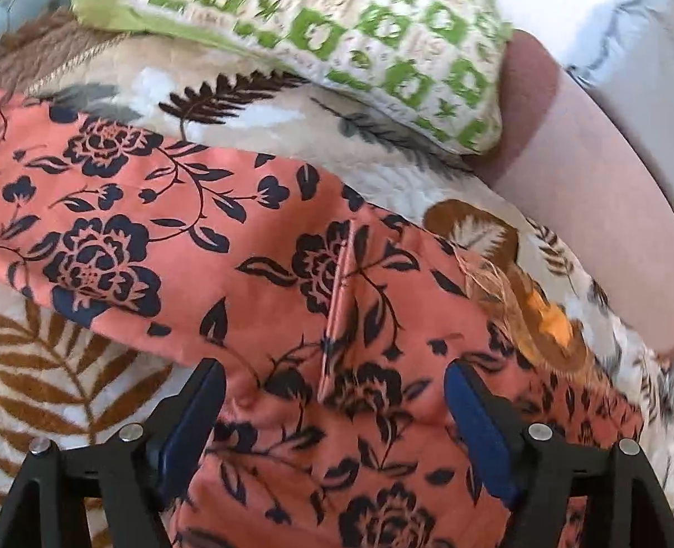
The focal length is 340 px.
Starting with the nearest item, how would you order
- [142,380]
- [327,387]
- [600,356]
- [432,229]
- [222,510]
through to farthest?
[222,510]
[142,380]
[327,387]
[432,229]
[600,356]

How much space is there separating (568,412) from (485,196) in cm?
27.0

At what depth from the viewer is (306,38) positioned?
250 millimetres

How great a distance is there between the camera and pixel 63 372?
0.411ft

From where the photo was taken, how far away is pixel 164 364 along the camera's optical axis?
0.508ft

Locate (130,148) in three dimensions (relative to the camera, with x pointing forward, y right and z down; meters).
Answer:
(0.199, -0.146, -0.089)

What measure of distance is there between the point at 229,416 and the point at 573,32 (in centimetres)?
80.5

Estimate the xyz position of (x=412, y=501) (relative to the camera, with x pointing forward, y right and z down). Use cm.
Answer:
(16.6, 4.4, 13.3)

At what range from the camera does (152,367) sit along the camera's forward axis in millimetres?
151

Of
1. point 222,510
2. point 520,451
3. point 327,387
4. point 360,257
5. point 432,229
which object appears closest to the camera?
point 520,451

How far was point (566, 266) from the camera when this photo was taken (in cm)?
41.4

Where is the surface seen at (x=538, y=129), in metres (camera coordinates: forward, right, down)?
(0.384, 0.278, -0.198)

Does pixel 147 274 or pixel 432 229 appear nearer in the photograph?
pixel 147 274

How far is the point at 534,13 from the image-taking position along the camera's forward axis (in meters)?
0.442

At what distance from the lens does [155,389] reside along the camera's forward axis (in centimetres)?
14.6

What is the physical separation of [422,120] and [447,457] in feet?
0.963

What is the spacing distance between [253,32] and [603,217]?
1.749 feet

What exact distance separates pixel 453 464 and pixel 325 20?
0.358 m

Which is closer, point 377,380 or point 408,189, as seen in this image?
point 377,380

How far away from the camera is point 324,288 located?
8.00 inches

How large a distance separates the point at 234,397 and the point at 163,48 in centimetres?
33.1

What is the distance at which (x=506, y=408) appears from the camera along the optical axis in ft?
0.270

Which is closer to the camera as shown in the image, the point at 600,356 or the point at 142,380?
the point at 142,380
